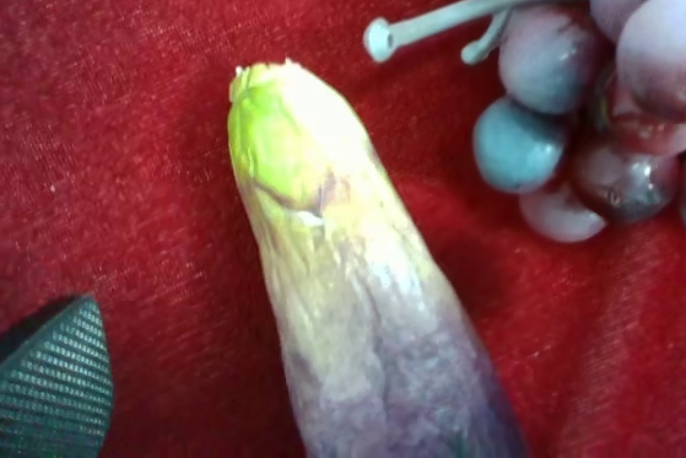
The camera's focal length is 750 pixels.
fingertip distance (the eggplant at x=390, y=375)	8 mm.
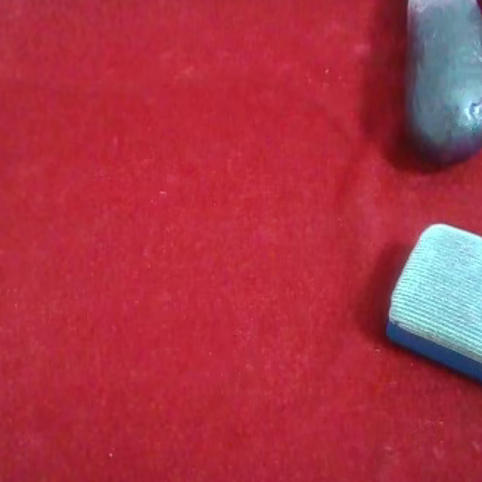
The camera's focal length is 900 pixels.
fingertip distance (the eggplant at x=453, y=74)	352 mm.
